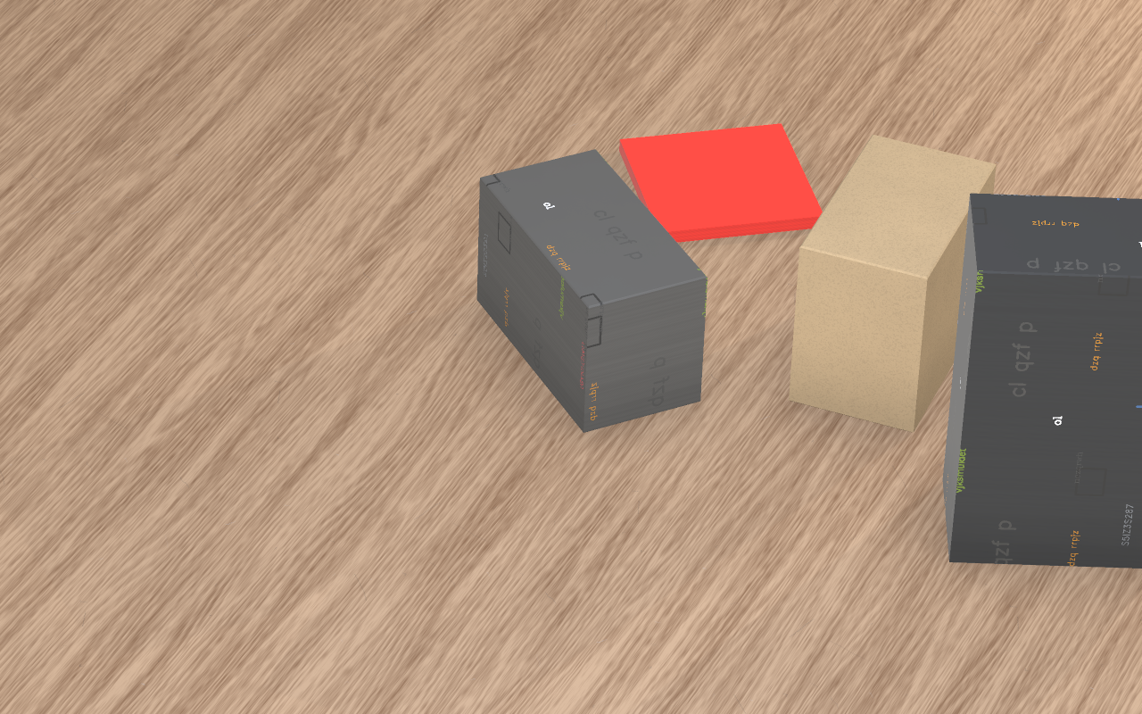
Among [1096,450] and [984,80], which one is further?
[984,80]

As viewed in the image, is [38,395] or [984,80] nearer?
[38,395]

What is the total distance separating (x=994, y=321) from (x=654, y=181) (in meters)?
0.368

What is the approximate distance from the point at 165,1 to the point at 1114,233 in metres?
0.677

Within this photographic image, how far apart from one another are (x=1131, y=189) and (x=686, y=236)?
246 millimetres

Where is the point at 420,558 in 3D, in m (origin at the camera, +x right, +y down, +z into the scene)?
(-0.071, 0.096, 2.310)

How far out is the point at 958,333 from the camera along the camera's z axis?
2.308 m

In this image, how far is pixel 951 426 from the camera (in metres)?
2.331

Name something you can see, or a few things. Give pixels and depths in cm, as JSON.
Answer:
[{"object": "tile", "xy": [722, 182], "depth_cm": 256.4}]

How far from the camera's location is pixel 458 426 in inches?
94.32

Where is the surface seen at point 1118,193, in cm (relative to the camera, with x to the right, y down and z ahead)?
(29.1, -8.7, 258.1)

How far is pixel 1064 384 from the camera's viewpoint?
225.6 centimetres

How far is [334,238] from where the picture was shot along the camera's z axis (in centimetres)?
252.4

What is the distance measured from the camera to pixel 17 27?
8.793 ft

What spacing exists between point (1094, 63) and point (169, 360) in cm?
57.4

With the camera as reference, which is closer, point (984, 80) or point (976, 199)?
point (976, 199)

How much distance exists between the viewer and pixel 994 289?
222.5 cm

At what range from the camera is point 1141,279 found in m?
2.221
